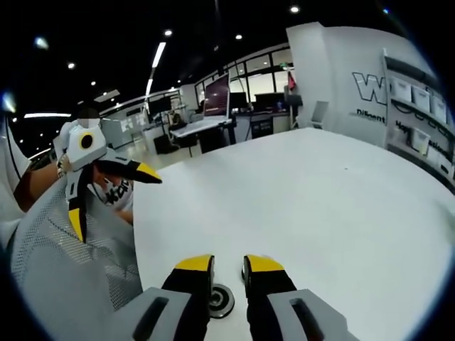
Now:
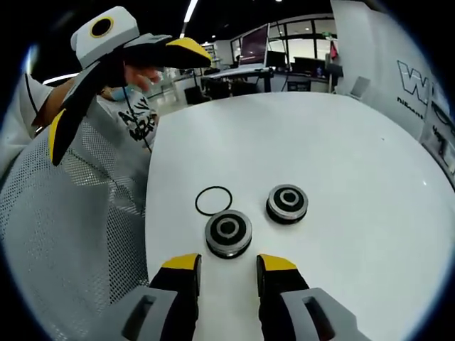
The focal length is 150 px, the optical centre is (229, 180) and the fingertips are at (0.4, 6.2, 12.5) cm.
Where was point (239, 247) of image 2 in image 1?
[226, 310]
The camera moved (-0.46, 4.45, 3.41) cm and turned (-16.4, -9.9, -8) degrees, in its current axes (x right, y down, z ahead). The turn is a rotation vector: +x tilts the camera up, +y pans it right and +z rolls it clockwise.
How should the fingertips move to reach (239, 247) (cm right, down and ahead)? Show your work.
Same point in image 1: (226, 310)
Lens distortion: too large to triangulate
Depth ≈ 11.5 cm
Right of the camera ≈ 0.8 cm
Down from the camera ≈ 5.5 cm
Offset = (right, down, depth) − fingertips = (0.8, 5.5, 11.5) − (0.4, 6.2, 12.5) = (0.4, -0.7, -1.0) cm
Would closing now pinch that exact spot? yes
